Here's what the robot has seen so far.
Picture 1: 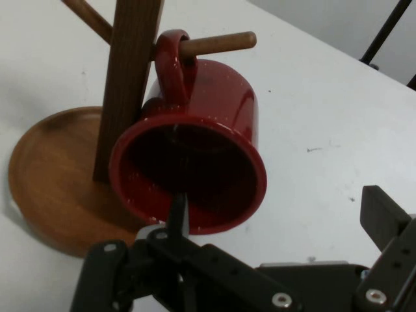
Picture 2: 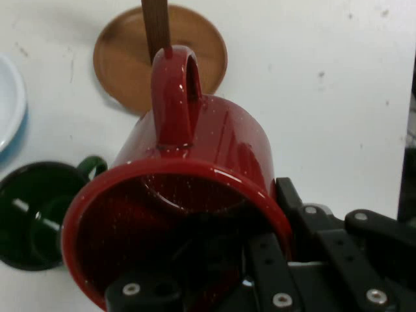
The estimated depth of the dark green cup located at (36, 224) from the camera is 14.3 inches.
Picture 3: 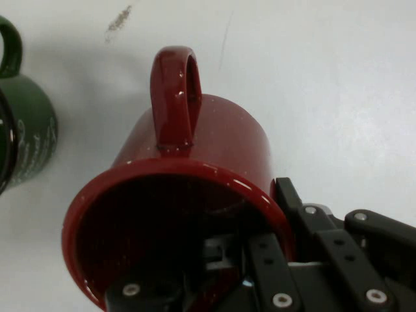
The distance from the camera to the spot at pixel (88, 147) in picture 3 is 10.7 inches.
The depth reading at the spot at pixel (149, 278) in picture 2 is 4.5 inches.
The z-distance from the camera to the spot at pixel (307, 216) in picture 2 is 5.6 inches.
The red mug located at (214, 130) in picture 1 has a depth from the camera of 8.7 inches.
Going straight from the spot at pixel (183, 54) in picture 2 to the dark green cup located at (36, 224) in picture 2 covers 11.1 inches.
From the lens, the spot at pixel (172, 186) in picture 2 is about 8.6 inches away.
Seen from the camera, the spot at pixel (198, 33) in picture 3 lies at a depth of 10.4 inches.
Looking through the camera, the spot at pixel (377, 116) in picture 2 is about 17.8 inches away.
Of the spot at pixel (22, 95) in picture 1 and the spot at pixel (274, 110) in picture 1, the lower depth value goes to the spot at pixel (22, 95) in picture 1.
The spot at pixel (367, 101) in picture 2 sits 18.1 inches from the camera.
